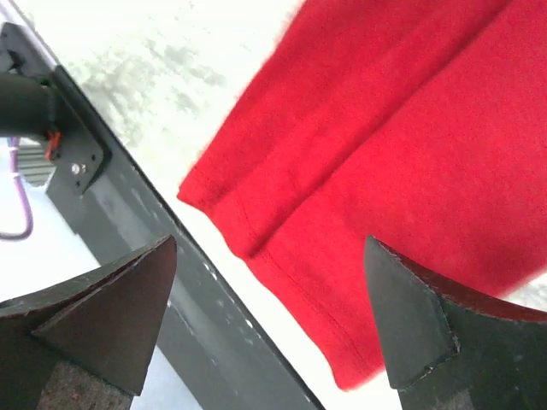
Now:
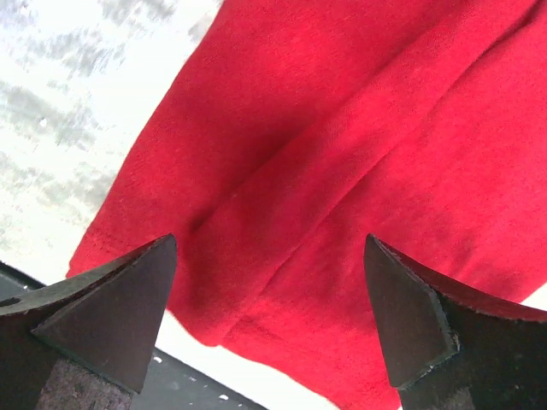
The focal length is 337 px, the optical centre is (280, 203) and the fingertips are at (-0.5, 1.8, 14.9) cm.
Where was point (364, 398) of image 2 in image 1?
[348, 355]
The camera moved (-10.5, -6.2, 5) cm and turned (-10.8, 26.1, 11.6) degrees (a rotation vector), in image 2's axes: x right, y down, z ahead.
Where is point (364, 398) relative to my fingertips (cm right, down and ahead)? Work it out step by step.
Match in image 1: (348, 355)
Lens distortion: small
With the camera's turn undone = (348, 355) rotated by (10.8, -26.1, -11.6) degrees = (214, 283)
Shift in x = 214 - 364 = -150 px
Pixels from centre = 214 - 280 = -66 px
Depth = (focal length * move right - pixels from centre * move ahead) / shift = (337 * (-10.5) - (-66) * 5) / (-150) = (-3538.5 - (-330)) / (-150) = -3208.5 / (-150) = 21.4 cm
Right of the camera = (x - centre x) * depth / focal length = (364 - 280) * 21.4 / 337 = 5.3 cm
Down from the camera = (y - centre y) * depth / focal length = (398 - 203) * 21.4 / 337 = 12.4 cm
Offset = (right, down, depth) - fingertips = (5.3, 12.4, 21.4) - (-0.5, 1.8, 14.9) = (5.8, 10.6, 6.5) cm
Between the fingers? no
